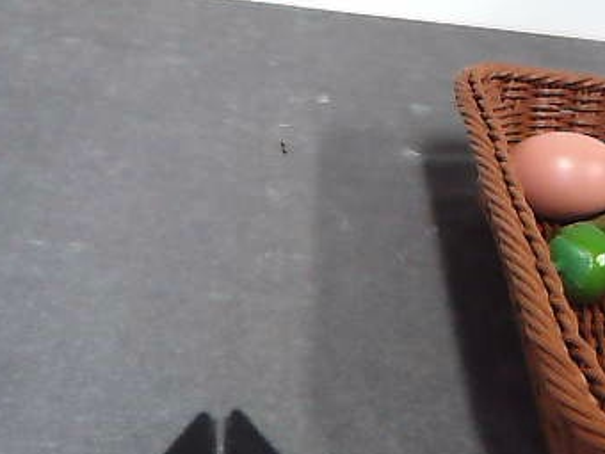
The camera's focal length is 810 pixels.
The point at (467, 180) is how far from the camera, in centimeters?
~47.8 centimeters
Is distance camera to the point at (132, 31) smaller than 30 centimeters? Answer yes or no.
no
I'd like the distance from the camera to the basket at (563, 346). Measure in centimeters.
~25.0 centimeters
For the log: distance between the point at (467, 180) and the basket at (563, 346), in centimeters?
~23.7 centimeters
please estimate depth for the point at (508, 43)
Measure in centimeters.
~71.0 centimeters
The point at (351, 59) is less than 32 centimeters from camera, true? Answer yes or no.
no
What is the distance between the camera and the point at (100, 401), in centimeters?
~28.3 centimeters
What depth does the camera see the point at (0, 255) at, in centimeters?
~34.6 centimeters
